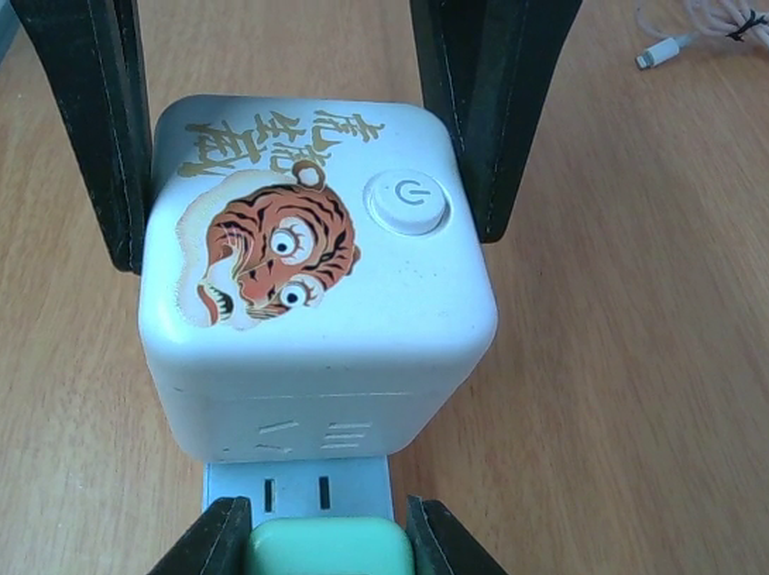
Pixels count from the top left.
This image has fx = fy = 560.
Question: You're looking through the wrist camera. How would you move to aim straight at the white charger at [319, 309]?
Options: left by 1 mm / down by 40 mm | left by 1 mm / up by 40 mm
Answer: left by 1 mm / up by 40 mm

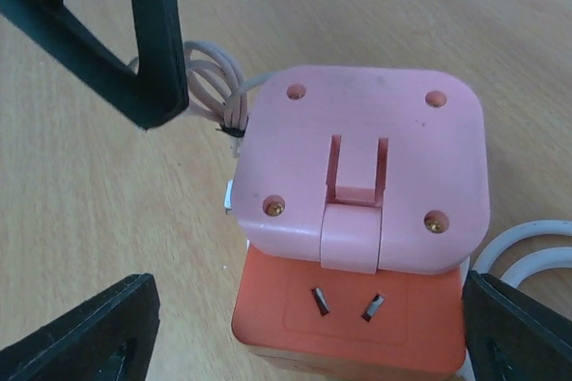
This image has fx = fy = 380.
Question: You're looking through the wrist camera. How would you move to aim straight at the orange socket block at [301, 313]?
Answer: left by 2 mm / down by 4 mm

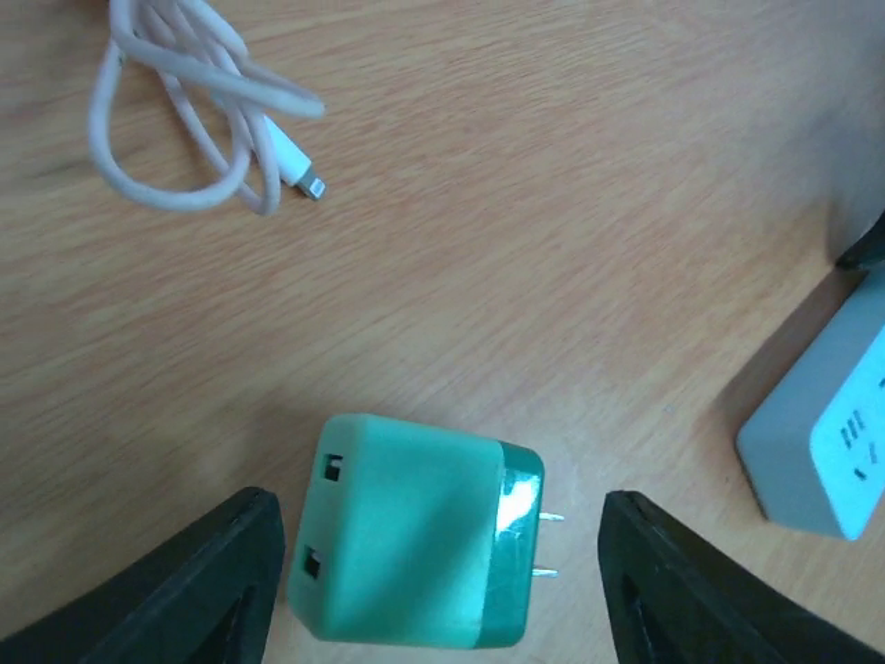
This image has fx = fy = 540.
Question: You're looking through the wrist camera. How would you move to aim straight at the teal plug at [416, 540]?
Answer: left by 5 mm / down by 6 mm

